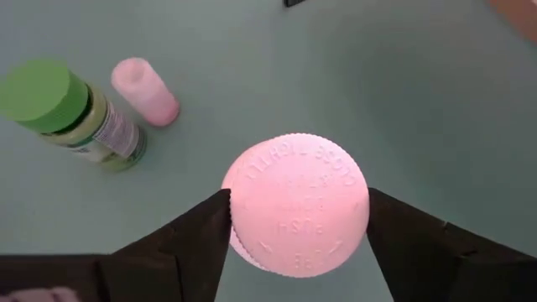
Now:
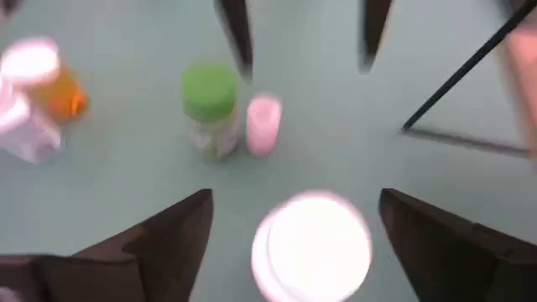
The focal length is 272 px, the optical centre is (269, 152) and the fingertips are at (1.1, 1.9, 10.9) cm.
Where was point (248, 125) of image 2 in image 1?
[126, 97]
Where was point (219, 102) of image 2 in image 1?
[65, 97]
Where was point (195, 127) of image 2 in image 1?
[65, 144]
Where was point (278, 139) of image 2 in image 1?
[175, 95]
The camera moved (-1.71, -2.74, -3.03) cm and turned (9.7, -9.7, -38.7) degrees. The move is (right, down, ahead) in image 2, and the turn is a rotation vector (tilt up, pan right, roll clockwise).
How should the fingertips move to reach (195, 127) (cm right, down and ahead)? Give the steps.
In image 1: (65, 144)
Lens distortion: small
Without the rotation = (65, 144) rotated by (-9.7, 9.7, 38.7) degrees = (159, 88)
Disparity in y = 88 - 127 = -39 px
Pixels from centre = 88 - 152 = -64 px
Depth = (focal length * move down - pixels from centre * move ahead) / disparity = (272 * (-2.74) - (-64) * (-3.03)) / (-39) = (-745.28 - 193.92) / (-39) = -939.2 / (-39) = 24.1 cm
Right of the camera = (x - centre x) * depth / focal length = (195 - 269) * 24.1 / 272 = -6.6 cm
Down from the camera = (y - centre y) * depth / focal length = (127 - 152) * 24.1 / 272 = -2.2 cm
From the fingertips = (right, down, depth) - fingertips = (-6.6, -2.2, 24.1) - (1.1, 1.9, 10.9) = (-7.7, -4.1, 13.2) cm
Would the fingertips close on that exact spot? no
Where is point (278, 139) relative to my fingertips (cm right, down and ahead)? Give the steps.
In image 1: (175, 95)
Lens distortion: small
Without the rotation = (175, 95) rotated by (-9.7, 9.7, 38.7) degrees = (261, 111)
Disparity in y = 111 - 139 = -28 px
Pixels from centre = 111 - 152 = -41 px
Depth = (focal length * move down - pixels from centre * move ahead) / disparity = (272 * (-2.74) - (-41) * (-3.03)) / (-28) = (-745.28 - 124.23) / (-28) = -869.51 / (-28) = 31.1 cm
Right of the camera = (x - centre x) * depth / focal length = (278 - 269) * 31.1 / 272 = 1.0 cm
Down from the camera = (y - centre y) * depth / focal length = (139 - 152) * 31.1 / 272 = -1.5 cm
From the fingertips = (right, down, depth) - fingertips = (1.0, -1.5, 31.1) - (1.1, 1.9, 10.9) = (-0.1, -3.4, 20.2) cm
Would the fingertips close on that exact spot? no
